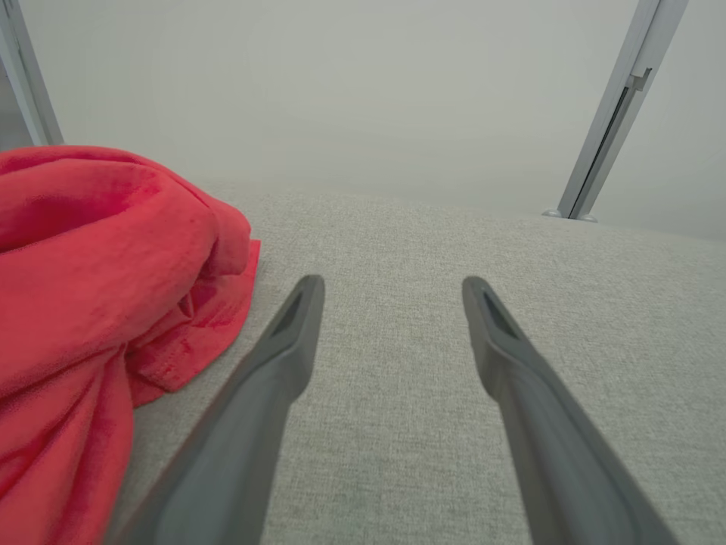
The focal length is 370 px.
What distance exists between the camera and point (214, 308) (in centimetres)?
21.9

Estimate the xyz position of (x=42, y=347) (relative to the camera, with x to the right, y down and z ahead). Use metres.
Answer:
(-0.103, 0.024, 0.129)

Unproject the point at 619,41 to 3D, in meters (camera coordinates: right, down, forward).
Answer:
(0.386, -0.350, 0.500)

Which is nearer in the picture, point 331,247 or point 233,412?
point 233,412

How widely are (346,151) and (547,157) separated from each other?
1.187 ft

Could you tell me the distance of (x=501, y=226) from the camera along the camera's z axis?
0.348m

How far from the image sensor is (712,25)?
463 mm

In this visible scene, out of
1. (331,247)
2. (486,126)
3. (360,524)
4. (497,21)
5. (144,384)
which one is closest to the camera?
(360,524)

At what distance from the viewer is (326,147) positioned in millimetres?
691

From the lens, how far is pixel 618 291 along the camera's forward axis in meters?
0.266

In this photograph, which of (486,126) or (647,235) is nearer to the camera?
(647,235)

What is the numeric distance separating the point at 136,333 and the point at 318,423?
89 mm

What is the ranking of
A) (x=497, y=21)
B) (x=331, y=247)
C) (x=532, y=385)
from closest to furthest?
(x=532, y=385) < (x=331, y=247) < (x=497, y=21)

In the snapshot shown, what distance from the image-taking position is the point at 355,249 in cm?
30.7

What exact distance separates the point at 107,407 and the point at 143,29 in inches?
27.50

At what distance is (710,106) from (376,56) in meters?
0.554

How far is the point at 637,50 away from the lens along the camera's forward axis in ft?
1.661

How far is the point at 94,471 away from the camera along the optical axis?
5.67 inches

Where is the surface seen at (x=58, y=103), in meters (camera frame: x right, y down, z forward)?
(-0.577, -0.322, 0.740)

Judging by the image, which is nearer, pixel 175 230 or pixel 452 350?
pixel 175 230

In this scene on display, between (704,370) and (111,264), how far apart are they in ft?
1.047

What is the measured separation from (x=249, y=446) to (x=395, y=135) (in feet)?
2.126

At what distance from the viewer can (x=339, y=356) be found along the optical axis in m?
0.217
